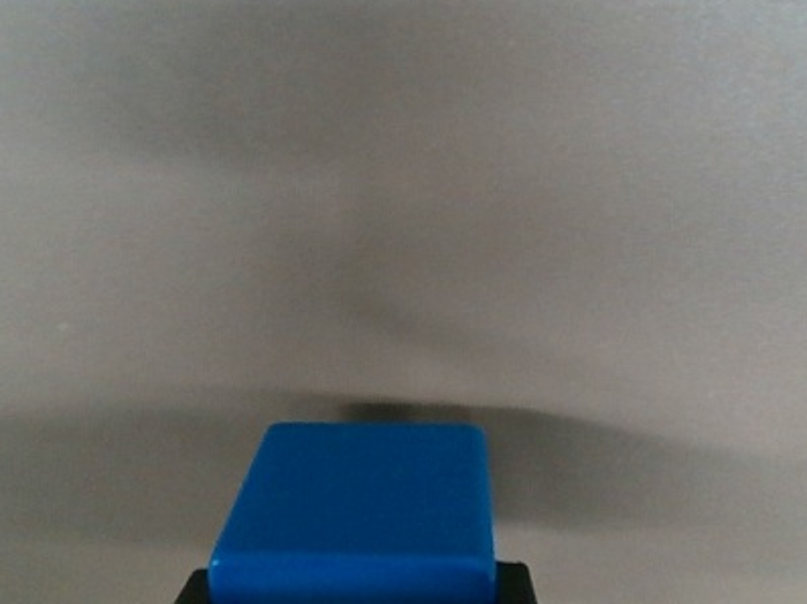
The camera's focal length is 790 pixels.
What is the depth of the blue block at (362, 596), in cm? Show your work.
Actual size ≈ 4.7 cm
Opposite edges: (211, 596), (493, 596)
Apparent size = 493 - 211 = 282 px
Distance = focal length · actual size / apparent size = 790 · 4.7 / 282 = 13.2 cm
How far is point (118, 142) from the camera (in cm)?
16.8
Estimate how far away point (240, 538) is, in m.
0.134
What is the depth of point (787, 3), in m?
0.141
